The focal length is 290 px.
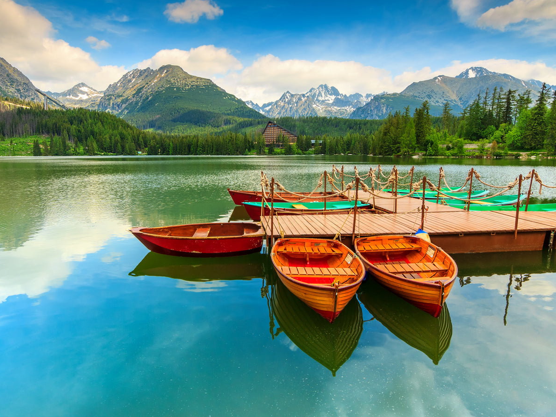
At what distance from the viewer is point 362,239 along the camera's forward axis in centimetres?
1250

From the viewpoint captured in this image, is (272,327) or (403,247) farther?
(403,247)

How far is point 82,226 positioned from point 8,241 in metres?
4.12

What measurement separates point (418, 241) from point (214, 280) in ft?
28.1

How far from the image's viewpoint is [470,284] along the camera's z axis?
11997 millimetres

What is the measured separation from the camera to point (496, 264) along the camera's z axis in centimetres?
1411

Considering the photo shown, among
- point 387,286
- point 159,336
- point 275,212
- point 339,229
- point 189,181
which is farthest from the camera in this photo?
point 189,181

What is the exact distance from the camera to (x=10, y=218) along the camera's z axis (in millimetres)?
21004

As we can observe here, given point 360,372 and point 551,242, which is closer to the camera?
point 360,372

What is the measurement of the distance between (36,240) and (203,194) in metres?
19.1

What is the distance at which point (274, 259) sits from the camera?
10.5 meters

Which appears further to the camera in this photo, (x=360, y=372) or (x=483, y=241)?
(x=483, y=241)

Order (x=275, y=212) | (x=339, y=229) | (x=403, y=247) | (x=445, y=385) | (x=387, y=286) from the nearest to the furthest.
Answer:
(x=445, y=385) → (x=387, y=286) → (x=403, y=247) → (x=339, y=229) → (x=275, y=212)

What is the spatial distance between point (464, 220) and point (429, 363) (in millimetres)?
11745

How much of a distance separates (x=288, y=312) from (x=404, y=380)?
3.84 metres

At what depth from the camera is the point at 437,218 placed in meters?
17.4

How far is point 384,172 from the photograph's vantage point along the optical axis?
63.6m

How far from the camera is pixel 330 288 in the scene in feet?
26.1

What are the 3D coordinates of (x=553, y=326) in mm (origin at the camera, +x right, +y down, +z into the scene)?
(8027, 3434, 9128)

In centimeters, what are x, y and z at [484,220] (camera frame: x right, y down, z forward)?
(1133, 63, 1686)

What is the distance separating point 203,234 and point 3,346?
8.33 m

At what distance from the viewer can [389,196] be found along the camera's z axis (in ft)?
84.6

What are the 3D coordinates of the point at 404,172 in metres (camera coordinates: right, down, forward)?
(25.02, -7.28, 59.87)
